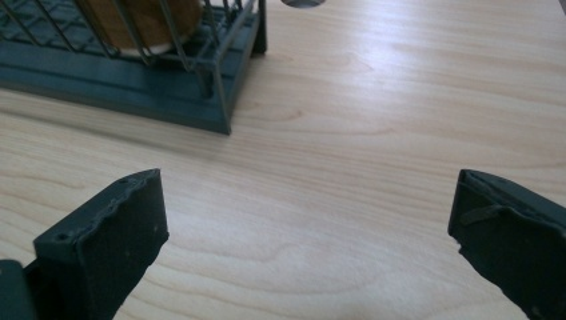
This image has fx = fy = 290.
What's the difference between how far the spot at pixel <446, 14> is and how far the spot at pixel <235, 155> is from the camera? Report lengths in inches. 3.3
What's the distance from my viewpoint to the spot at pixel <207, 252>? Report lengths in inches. 6.3
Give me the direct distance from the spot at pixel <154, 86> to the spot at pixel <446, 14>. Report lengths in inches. 10.8
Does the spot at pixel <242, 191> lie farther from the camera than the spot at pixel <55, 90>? nope
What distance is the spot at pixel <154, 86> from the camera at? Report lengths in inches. 8.1
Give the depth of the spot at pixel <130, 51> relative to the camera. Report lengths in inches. 6.9
